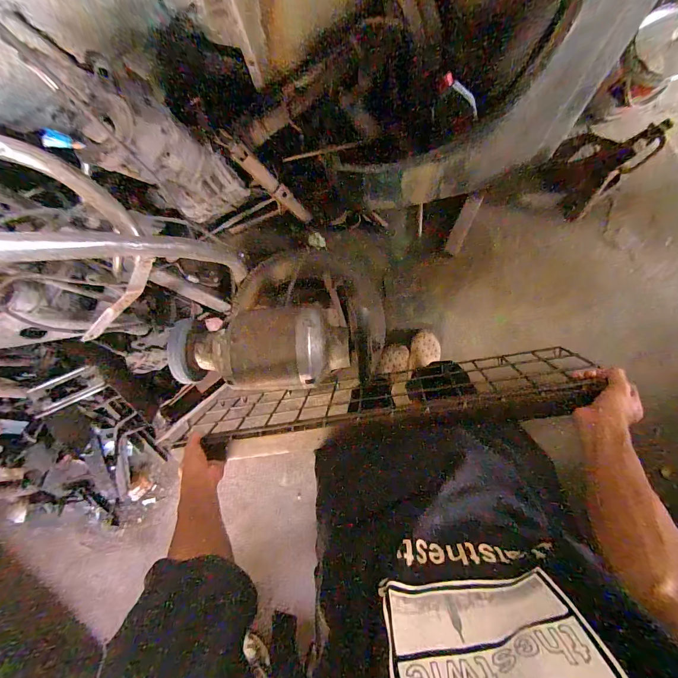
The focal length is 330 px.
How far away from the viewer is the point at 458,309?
1180mm

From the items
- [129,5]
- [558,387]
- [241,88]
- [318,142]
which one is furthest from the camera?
[318,142]

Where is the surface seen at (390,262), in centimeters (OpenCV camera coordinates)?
(18.3, -27.1, 117.3)

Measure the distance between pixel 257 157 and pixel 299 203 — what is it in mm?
190

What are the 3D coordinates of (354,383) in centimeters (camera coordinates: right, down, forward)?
(2.9, 8.5, 63.9)

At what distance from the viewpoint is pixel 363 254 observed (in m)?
1.186

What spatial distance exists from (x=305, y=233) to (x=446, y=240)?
477 millimetres

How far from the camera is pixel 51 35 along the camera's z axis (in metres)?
0.735

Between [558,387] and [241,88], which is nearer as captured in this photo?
[558,387]

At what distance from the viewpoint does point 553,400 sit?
49.2 cm

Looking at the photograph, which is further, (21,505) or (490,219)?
(21,505)

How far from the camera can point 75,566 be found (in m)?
1.477

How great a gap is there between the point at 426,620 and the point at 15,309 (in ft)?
3.269

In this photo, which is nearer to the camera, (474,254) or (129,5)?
(129,5)

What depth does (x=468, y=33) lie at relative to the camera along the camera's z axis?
794mm

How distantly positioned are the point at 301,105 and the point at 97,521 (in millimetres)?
1785

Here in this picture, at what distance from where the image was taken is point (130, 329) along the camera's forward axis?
0.964m

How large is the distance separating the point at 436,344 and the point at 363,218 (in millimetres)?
498

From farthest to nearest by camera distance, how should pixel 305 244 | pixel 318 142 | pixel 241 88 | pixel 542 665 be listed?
pixel 305 244
pixel 318 142
pixel 241 88
pixel 542 665

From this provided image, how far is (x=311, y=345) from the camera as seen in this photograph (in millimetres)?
605

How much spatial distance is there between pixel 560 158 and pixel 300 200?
2.536 ft

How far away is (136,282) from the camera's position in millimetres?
787

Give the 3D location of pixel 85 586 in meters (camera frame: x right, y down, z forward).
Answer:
(-1.128, 1.099, 1.478)
